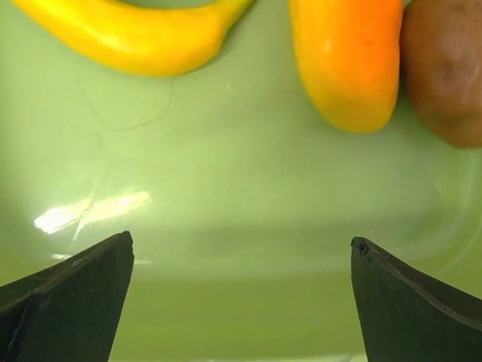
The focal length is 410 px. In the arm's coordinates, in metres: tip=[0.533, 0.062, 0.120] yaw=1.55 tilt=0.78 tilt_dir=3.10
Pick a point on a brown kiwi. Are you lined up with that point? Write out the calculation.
Brown kiwi: pixel (466, 58)
Spot straight below the gripper: (241, 206)
Offset right in the picture: about 0.111 m
Offset up in the picture: about 0.079 m
Picture right, in the arm's axes = (cos(yaw), sin(yaw)) = (cos(1.55), sin(1.55)) = (0.021, 1.000)
Picture up, in the arm's axes = (-sin(yaw), cos(yaw)) = (-1.000, 0.021)
Move = offset right * picture right + offset up * picture up = 0.111 * (0.021, 1.000) + 0.079 * (-1.000, 0.021) = (-0.077, 0.113) m
Target = tip + move = (0.533, 0.062) + (-0.077, 0.113) = (0.456, 0.175) m
Length of the move = sqrt((-0.077)^2 + 0.113^2) = 0.137 m
Lined up (within 0.02 m)? 0.137 >= 0.02, so no
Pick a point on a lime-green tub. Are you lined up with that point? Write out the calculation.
Lime-green tub: pixel (224, 250)
Spot straight below the gripper: (241, 206)
Offset right in the picture: about -0.011 m
Offset up in the picture: about -0.028 m
Picture right, in the arm's axes = (cos(yaw), sin(yaw)) = (cos(1.55), sin(1.55)) = (0.021, 1.000)
Picture up, in the arm's axes = (-sin(yaw), cos(yaw)) = (-1.000, 0.021)
Move = offset right * picture right + offset up * picture up = -0.011 * (0.021, 1.000) + (-0.028) * (-1.000, 0.021) = (0.028, -0.012) m
Target = tip + move = (0.533, 0.062) + (0.028, -0.012) = (0.561, 0.050) m
Length of the move = sqrt(0.028^2 + (-0.012)^2) = 0.030 m
Lined up (within 0.02 m)? 0.030 >= 0.02, so no
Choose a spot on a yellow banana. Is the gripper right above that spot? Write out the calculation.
Yellow banana: pixel (121, 26)
Spot straight below the gripper: (241, 206)
Offset right in the picture: about -0.061 m
Offset up in the picture: about 0.097 m
Picture right, in the arm's axes = (cos(yaw), sin(yaw)) = (cos(1.55), sin(1.55)) = (0.021, 1.000)
Picture up, in the arm's axes = (-sin(yaw), cos(yaw)) = (-1.000, 0.021)
Move = offset right * picture right + offset up * picture up = -0.061 * (0.021, 1.000) + 0.097 * (-1.000, 0.021) = (-0.098, -0.059) m
Target = tip + move = (0.533, 0.062) + (-0.098, -0.059) = (0.435, 0.003) m
Length of the move = sqrt((-0.098)^2 + (-0.059)^2) = 0.114 m
Lined up (within 0.02 m)? 0.114 >= 0.02, so no
